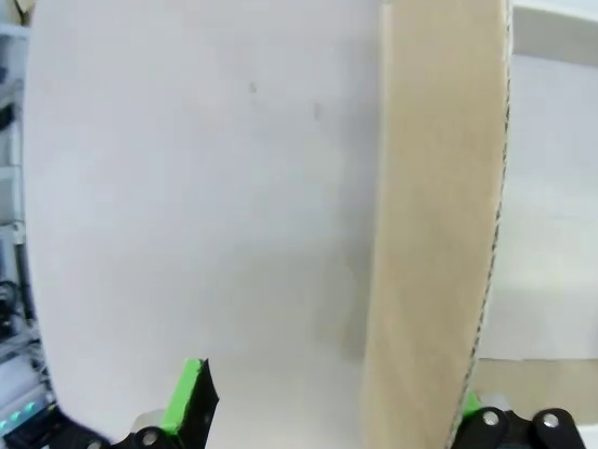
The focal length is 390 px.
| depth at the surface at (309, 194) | 0.319 m. |
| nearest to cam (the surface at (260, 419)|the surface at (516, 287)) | The surface at (516, 287). |
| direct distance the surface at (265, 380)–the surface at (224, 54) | 0.302 m. |
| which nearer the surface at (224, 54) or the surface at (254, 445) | The surface at (224, 54). |
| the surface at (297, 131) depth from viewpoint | 0.313 m. |
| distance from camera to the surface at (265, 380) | 0.359 m. |
